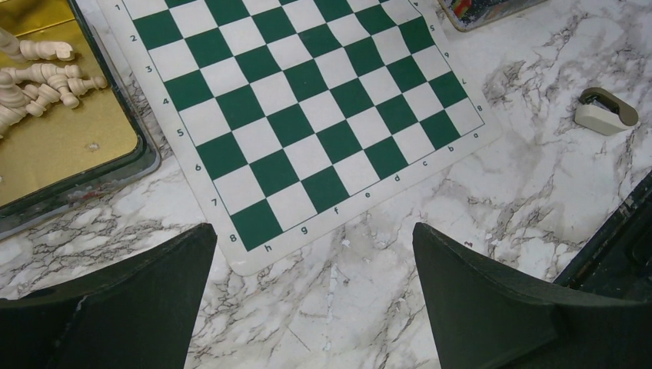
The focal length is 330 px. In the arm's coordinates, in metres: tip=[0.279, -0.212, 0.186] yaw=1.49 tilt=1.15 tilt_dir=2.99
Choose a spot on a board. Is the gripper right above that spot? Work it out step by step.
Board: pixel (317, 103)
Going straight down, the gripper lands at: (288, 257)
Gap right in the image ≈ 0.025 m
Gap up in the image ≈ 0.158 m
Image right, in the arm's axes = (cos(yaw), sin(yaw)) = (cos(1.49), sin(1.49)) = (0.081, 0.997)
Image up, in the arm's axes = (-sin(yaw), cos(yaw)) = (-0.997, 0.081)
Move = gap right × image right + gap up × image up = 0.025 × (0.081, 0.997) + 0.158 × (-0.997, 0.081) = (-0.156, 0.038) m
Target = tip + move = (0.279, -0.212) + (-0.156, 0.038) = (0.123, -0.174) m
Length of the move = √((-0.156)² + 0.038²) = 0.161 m
Lined up (within 0.02 m)? 0.161 ≥ 0.02, so no
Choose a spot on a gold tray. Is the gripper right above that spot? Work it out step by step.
Gold tray: pixel (68, 141)
Going straight down, the gripper lands at: (288, 257)
Gap right in the image ≈ -0.199 m
Gap up in the image ≈ 0.097 m
Image right, in the arm's axes = (cos(yaw), sin(yaw)) = (cos(1.49), sin(1.49)) = (0.081, 0.997)
Image up, in the arm's axes = (-sin(yaw), cos(yaw)) = (-0.997, 0.081)
Move = gap right × image right + gap up × image up = -0.199 × (0.081, 0.997) + 0.097 × (-0.997, 0.081) = (-0.113, -0.191) m
Target = tip + move = (0.279, -0.212) + (-0.113, -0.191) = (0.166, -0.403) m
Length of the move = √((-0.113)² + (-0.191)²) = 0.222 m
Lined up (within 0.02 m)? 0.222 ≥ 0.02, so no
